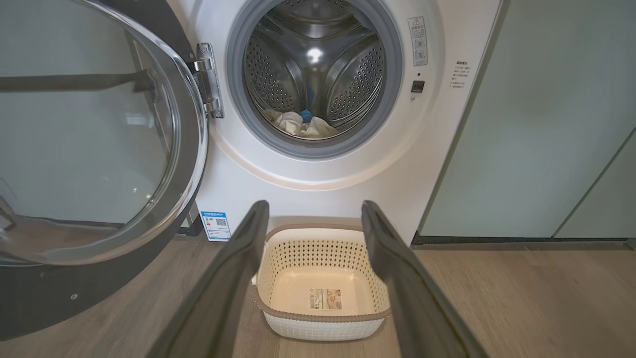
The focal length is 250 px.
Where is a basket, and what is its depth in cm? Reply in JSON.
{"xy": [319, 290], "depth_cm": 59.7}
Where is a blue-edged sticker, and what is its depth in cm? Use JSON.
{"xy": [215, 219], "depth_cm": 63.6}
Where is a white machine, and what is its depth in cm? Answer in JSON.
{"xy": [376, 163], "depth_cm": 55.0}
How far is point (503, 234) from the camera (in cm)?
66.6
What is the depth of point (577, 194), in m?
0.589
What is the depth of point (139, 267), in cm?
36.3
